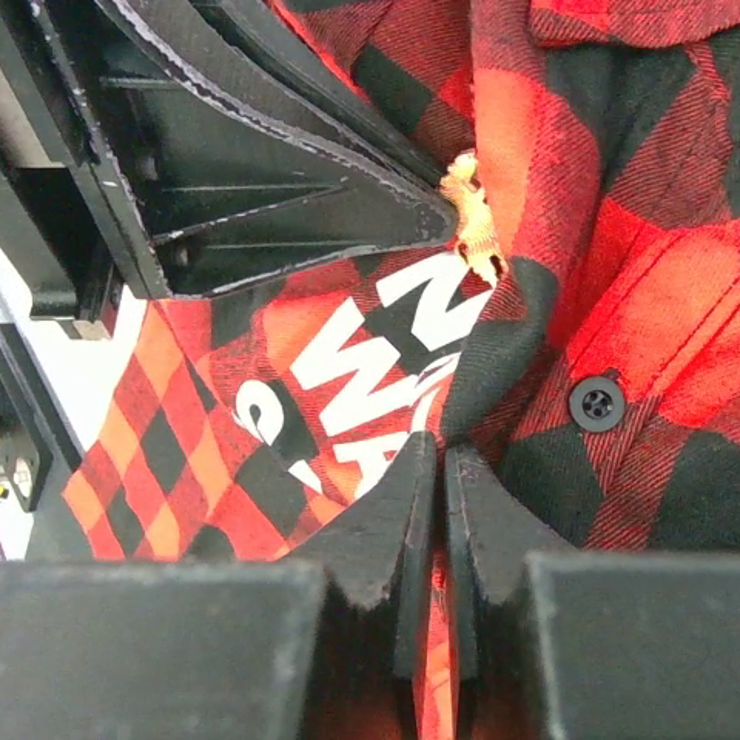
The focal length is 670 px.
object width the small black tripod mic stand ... Not in this picture.
width of the button in scene ... 0.5 in.
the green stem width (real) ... No green stem in view.
